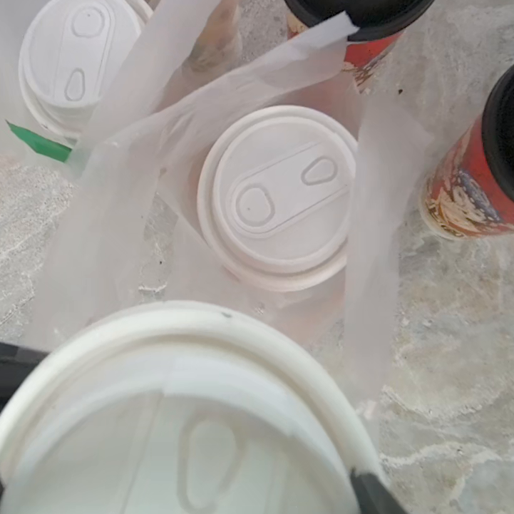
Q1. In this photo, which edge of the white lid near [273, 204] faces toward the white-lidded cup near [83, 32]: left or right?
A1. left

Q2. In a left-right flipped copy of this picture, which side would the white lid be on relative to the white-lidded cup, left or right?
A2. left

